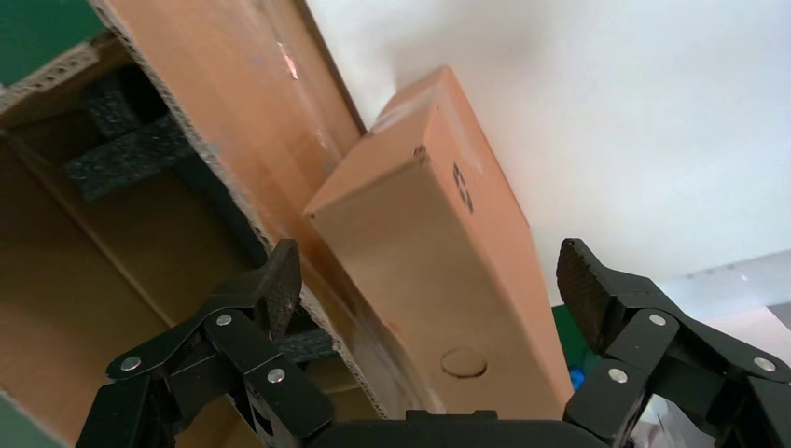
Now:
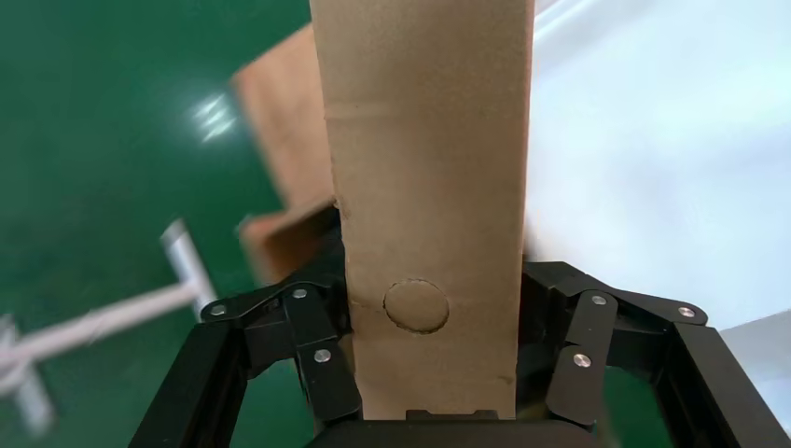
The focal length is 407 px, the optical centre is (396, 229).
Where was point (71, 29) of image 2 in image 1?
out of view
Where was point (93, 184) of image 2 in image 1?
out of view
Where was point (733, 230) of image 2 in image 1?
[636, 181]
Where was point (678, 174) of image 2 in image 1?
[576, 100]
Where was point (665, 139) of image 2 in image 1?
[563, 44]
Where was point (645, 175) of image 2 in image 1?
[529, 102]
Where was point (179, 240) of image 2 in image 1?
out of view
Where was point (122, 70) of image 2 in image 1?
out of view
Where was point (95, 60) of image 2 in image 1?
out of view
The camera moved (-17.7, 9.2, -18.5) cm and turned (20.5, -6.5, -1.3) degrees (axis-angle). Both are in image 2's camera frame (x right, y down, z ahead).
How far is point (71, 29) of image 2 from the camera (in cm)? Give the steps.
Same point in image 1: out of view, so can't triangulate
Depth by eye ≈ 69.0 cm
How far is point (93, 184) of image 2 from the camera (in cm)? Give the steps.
Same point in image 1: out of view, so can't triangulate
Depth by eye ≈ 75.4 cm
